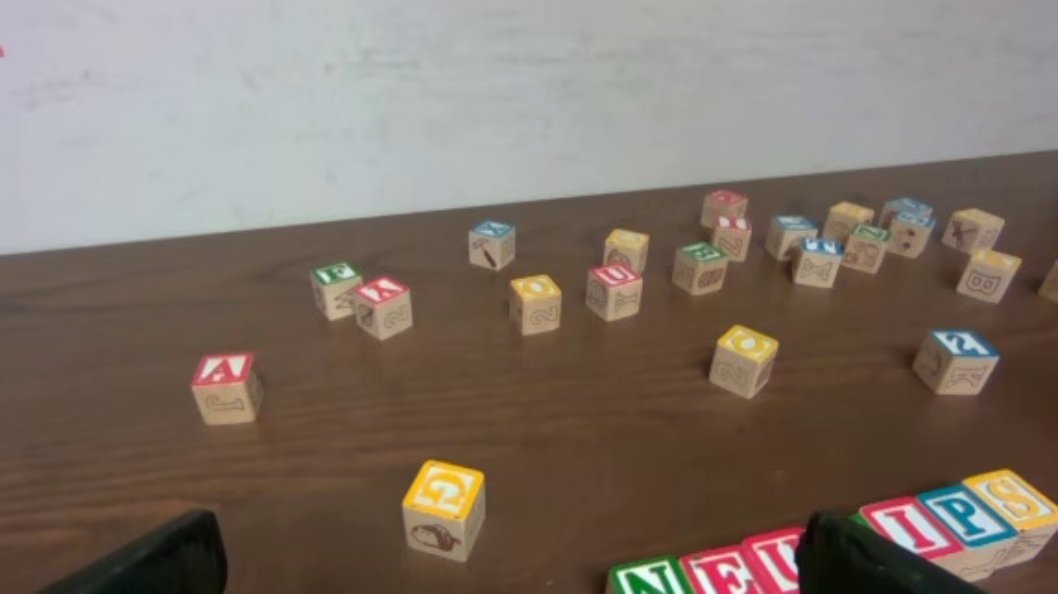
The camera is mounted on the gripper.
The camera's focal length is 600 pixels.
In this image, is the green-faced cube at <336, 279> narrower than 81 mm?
Yes.

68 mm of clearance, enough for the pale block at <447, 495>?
Yes.

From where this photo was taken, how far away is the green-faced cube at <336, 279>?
441 mm.

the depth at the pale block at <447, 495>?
275 mm.

